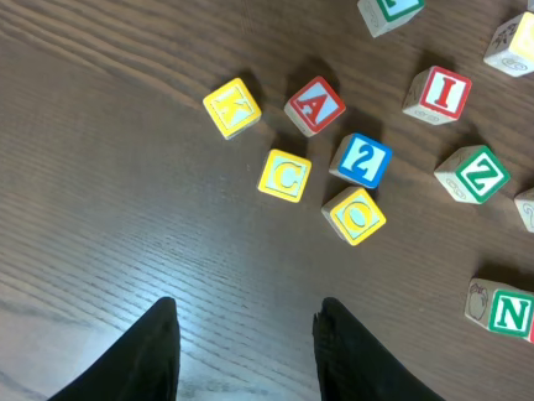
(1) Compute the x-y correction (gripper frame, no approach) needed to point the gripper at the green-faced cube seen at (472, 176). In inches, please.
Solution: Right by 6.2 in, down by 1.8 in
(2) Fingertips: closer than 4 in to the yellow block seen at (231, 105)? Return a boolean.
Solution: False
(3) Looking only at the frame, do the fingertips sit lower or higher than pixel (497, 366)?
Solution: Higher
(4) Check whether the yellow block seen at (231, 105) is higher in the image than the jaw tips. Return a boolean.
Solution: True
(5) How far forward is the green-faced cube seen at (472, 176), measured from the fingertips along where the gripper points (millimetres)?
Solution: Approx. 176 mm
